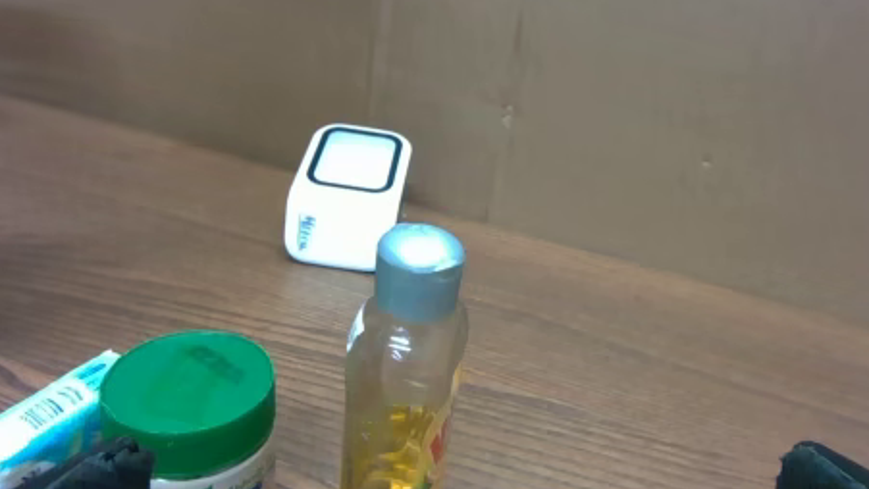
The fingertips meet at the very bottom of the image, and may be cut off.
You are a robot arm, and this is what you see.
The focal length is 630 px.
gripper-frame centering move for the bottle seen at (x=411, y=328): left: 2.4 cm, down: 4.7 cm
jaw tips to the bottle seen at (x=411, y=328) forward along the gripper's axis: 11.3 cm
